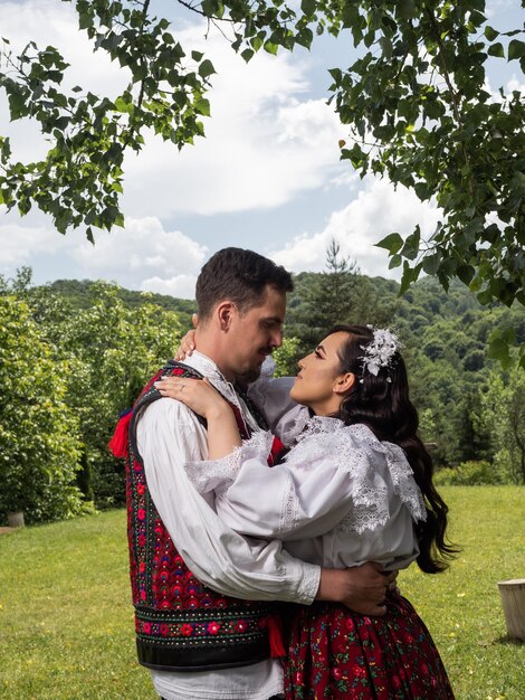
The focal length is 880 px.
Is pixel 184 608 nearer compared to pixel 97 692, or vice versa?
pixel 184 608

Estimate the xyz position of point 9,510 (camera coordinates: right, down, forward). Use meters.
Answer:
(-6.08, 3.85, 21.12)

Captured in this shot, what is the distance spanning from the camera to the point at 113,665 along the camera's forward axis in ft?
26.6

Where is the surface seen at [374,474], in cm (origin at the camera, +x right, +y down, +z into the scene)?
(32, 36, 251)

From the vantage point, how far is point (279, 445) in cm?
277

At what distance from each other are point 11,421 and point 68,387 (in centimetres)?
1035

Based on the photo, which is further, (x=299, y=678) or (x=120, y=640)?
(x=120, y=640)

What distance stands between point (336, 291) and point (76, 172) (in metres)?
33.2

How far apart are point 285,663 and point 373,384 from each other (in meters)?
0.89

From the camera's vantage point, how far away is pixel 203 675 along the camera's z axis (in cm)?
252

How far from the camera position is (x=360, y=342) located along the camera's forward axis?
9.48 feet

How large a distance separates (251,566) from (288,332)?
37.0 meters

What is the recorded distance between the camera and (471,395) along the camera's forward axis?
45.0 meters

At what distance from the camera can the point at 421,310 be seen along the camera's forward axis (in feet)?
252

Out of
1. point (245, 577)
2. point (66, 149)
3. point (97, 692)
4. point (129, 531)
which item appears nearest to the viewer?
point (245, 577)

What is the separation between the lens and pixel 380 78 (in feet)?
15.4

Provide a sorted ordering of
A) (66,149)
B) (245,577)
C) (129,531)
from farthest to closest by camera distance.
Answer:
(66,149), (129,531), (245,577)

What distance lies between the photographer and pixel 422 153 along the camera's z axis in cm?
407

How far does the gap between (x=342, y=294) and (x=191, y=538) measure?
3617cm

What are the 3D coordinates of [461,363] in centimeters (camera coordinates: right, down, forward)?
(1519, 106, 6694)

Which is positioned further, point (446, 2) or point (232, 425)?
point (446, 2)

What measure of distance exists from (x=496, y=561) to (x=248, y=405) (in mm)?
10192

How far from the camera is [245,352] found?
2811mm
